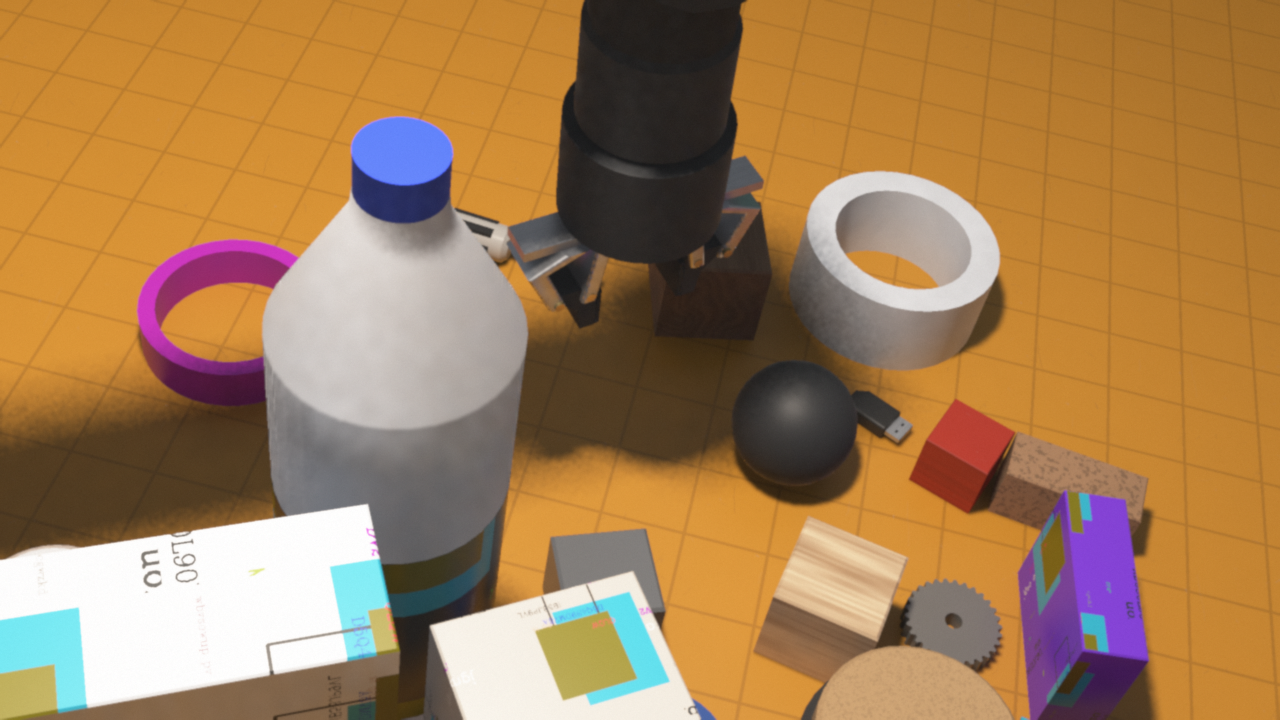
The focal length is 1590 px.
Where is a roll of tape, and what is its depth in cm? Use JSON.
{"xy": [909, 234], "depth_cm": 91.5}
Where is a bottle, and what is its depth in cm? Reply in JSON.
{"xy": [400, 385], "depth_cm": 50.0}
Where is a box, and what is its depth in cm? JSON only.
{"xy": [1052, 472], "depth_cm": 79.3}
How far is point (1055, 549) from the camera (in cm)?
73.8
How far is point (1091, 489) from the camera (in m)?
0.790
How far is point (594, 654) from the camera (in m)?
0.509
